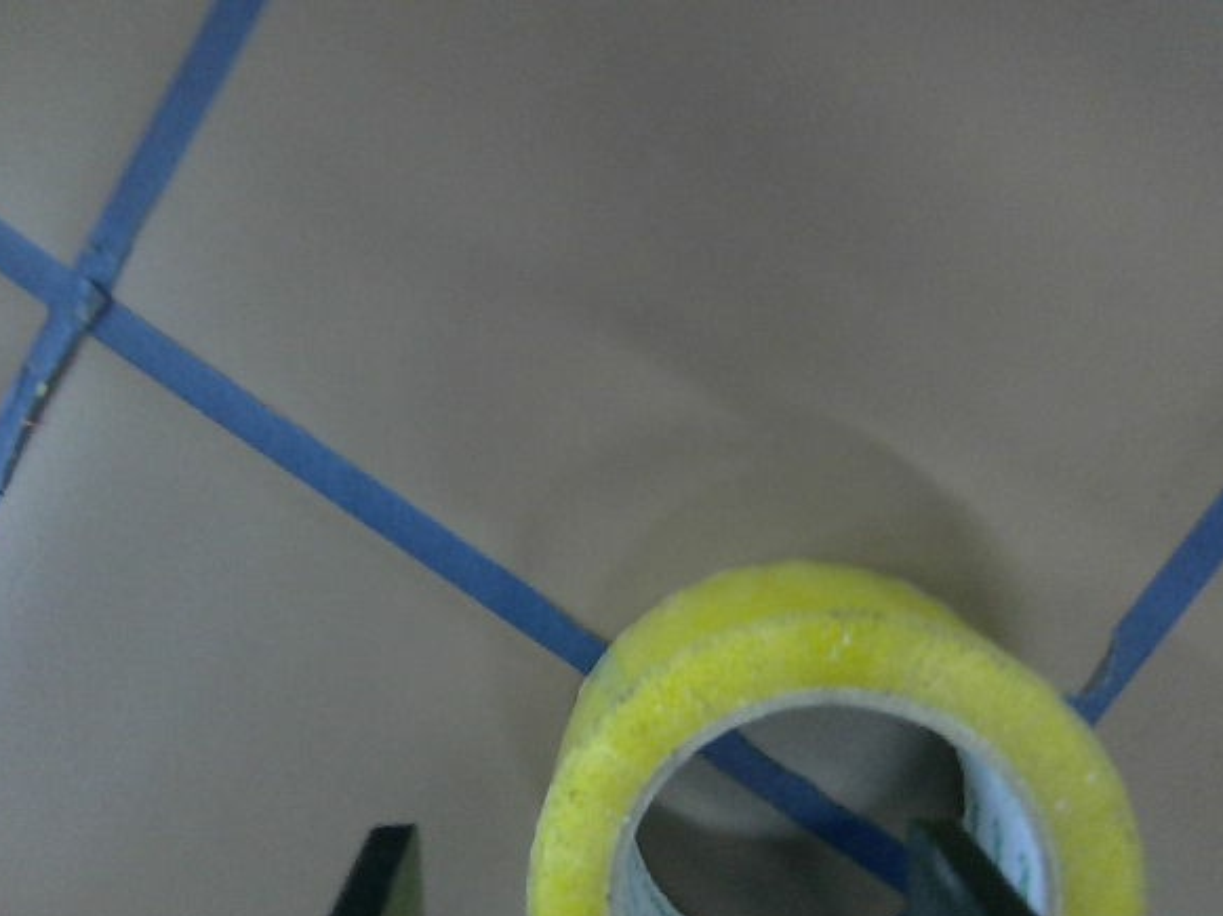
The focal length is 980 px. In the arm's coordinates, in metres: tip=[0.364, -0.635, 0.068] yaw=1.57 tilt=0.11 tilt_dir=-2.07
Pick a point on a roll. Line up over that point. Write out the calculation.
Roll: at (752, 634)
Where the gripper would land: (662, 813)
Offset right in the picture ≈ 0.016 m
Offset up in the picture ≈ 0.034 m
Picture right, in the arm's axes = (cos(yaw), sin(yaw)) = (cos(1.57), sin(1.57)) = (0.001, 1.000)
Picture up, in the arm's axes = (-sin(yaw), cos(yaw)) = (-1.000, 0.001)
Move = offset right × picture right + offset up × picture up = 0.016 × (0.001, 1.000) + 0.034 × (-1.000, 0.001) = (-0.034, 0.016) m
Target = tip + move = (0.364, -0.635) + (-0.034, 0.016) = (0.330, -0.619) m
Distance to move = √((-0.034)² + 0.016²) = 0.038 m
Lined up to begin with (within 0.02 m)? 0.038 ≥ 0.02, so no
